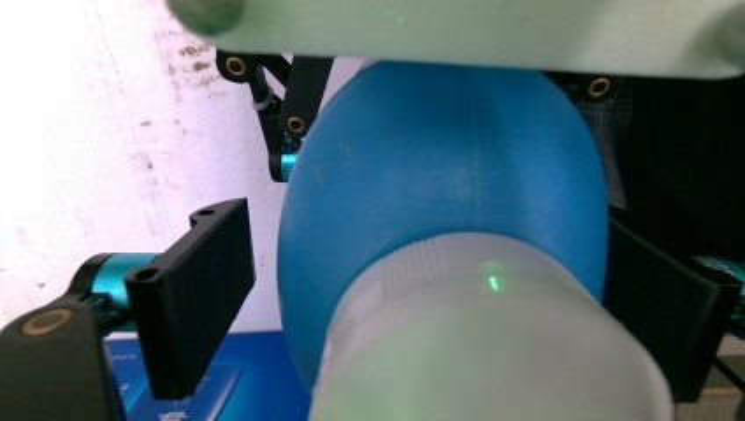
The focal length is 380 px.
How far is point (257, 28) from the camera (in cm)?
4.2
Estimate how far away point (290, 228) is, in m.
0.08
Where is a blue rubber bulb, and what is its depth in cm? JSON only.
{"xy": [448, 149], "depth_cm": 6.9}
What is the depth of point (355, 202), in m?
0.07
